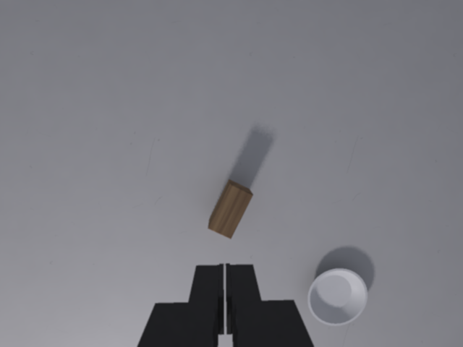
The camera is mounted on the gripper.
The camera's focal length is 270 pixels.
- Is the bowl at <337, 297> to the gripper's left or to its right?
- Right, as far as I can tell.
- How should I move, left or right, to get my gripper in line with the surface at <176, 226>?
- left
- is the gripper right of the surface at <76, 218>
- Yes
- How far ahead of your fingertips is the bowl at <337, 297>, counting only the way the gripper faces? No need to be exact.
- 20 centimeters in the pointing direction.
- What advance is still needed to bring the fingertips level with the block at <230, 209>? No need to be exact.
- Approx. 16 centimeters.
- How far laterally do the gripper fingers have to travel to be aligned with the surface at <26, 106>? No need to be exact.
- Something like 23 centimeters left.
